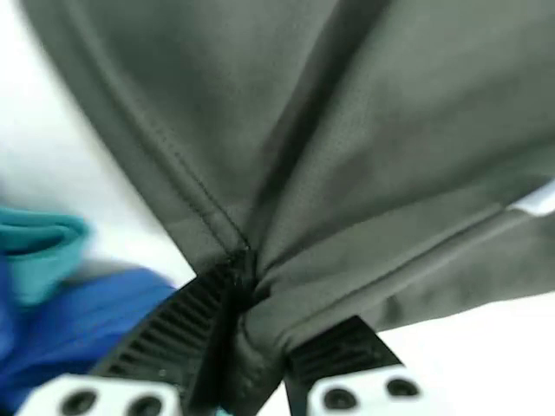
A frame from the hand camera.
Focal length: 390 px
In this image, the depth of pixel (4, 37) is roughly 109 mm.
Relative to the camera, pixel (338, 360) sits at a depth of 84 mm.
The distance between the lens and pixel (439, 112) is 134 mm.
As far as I can tell, pixel (322, 111) is 126 mm from the camera.
Pixel (429, 364) lies at roughly 200 mm from the camera.
The nearer to the camera, of pixel (198, 365) and pixel (494, 346), is pixel (198, 365).
